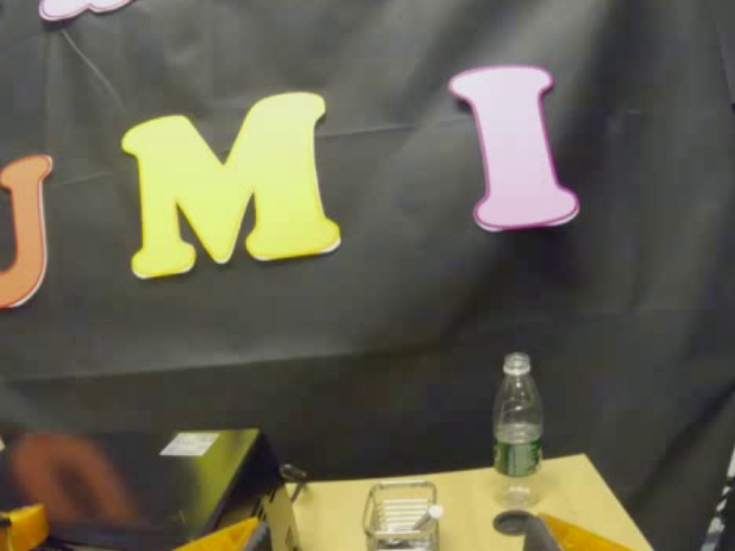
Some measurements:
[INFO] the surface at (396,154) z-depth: 30.4 inches
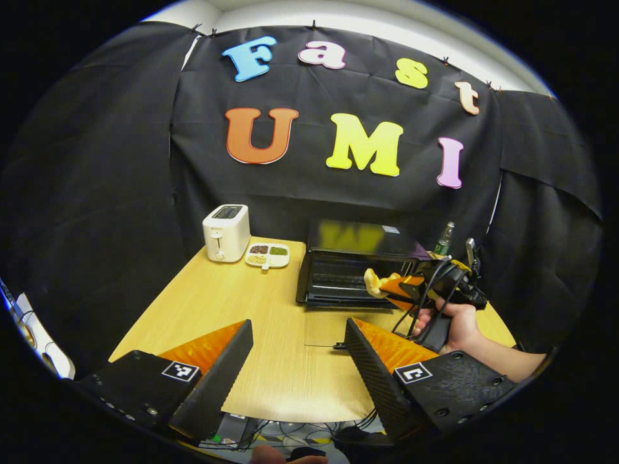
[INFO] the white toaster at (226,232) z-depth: 21.3 inches
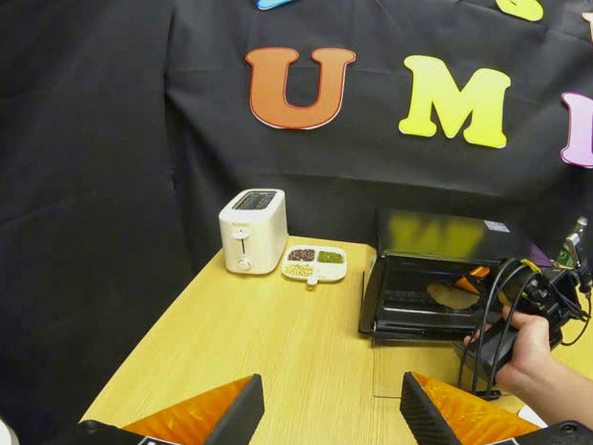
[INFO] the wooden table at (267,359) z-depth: 16.6 inches
